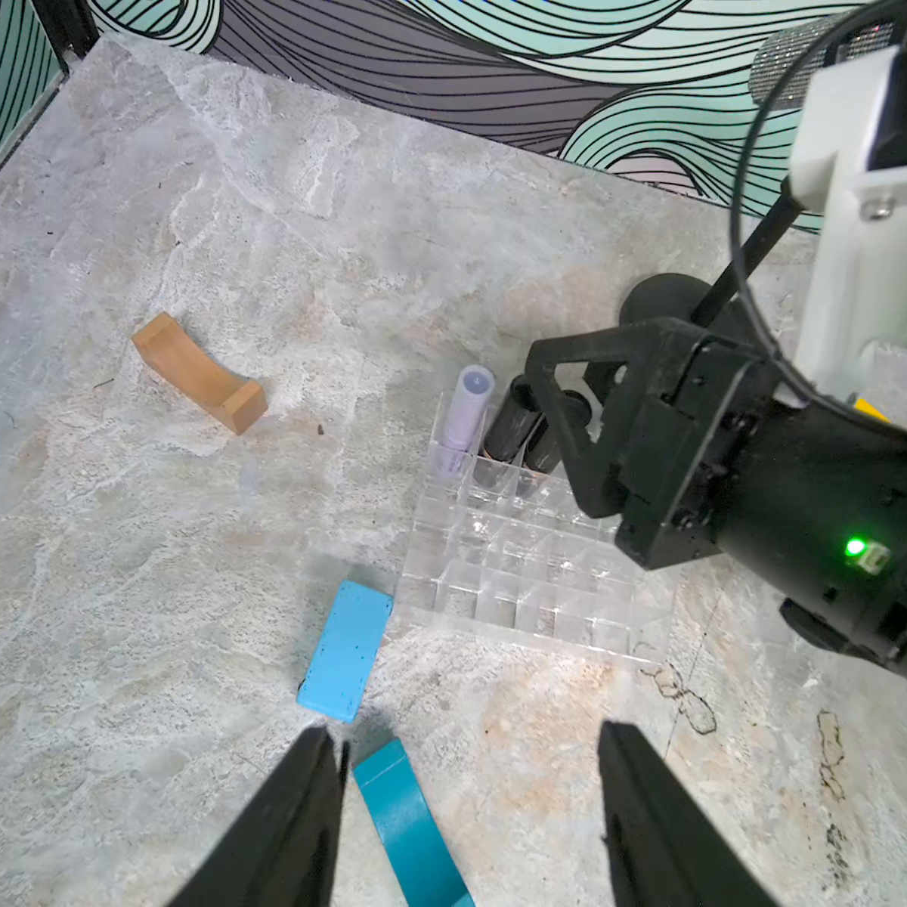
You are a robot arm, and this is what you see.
- wrist camera vertical offset from the gripper's centerline to the teal block near 403,824
Round it.
- 16 centimeters down.
- From the wrist camera view, how far is the lilac tube near 462,413 from the fingertips? Round it.
- 16 centimeters.
- from the fingertips, is the light blue block near 347,649 under 30 centimeters away
Answer yes or no.
- Yes.
- Does the teal block near 403,824 appear on the left or right relative to the tool tip?
- Left.
- The wooden block near 203,373, relative to the gripper: left side or right side?
- Left.
- How far does the organizer near 527,565 sit to either side of the jaws? Round it.
- 3 centimeters to the right.
